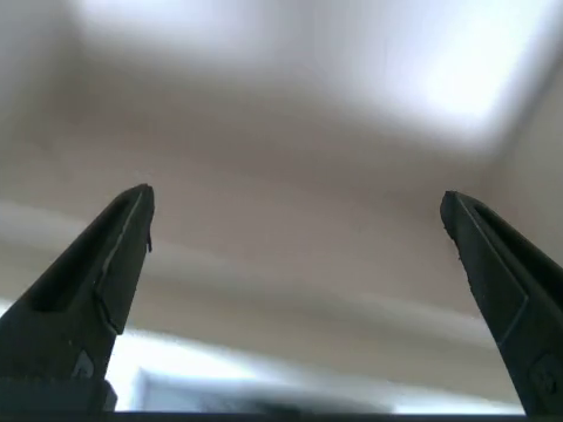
Input: Looking at this photo, is the surface at (531, 217) or the surface at (311, 171) farther from where the picture was taken? Use a full sentence.
Output: As for the surface at (531, 217) and the surface at (311, 171), the farther away is the surface at (311, 171).
Input: Work out how far the surface at (421, 43) is from the camera's viewpoint. Use cm. Use a full sentence.
Output: In this image, the depth of the surface at (421, 43) is roughly 25.7 cm.
Input: Checking: how far is the surface at (0, 113) from the surface at (1, 295), in cm? Use a full sentence.
Output: The actual distance between the surface at (0, 113) and the surface at (1, 295) is close to 10.3 cm.
Input: Find which of the surface at (519, 326) and the surface at (0, 113) lies farther from the camera. Use a full sentence.
Output: Seen from the camera, of the surface at (519, 326) and the surface at (0, 113) the further one is the surface at (0, 113).
Input: For this photo, is the surface at (1, 295) or the surface at (509, 315) closer to the camera? Use a full sentence.
Output: Of the surface at (1, 295) and the surface at (509, 315), the one in front from the camera's view is the surface at (509, 315).
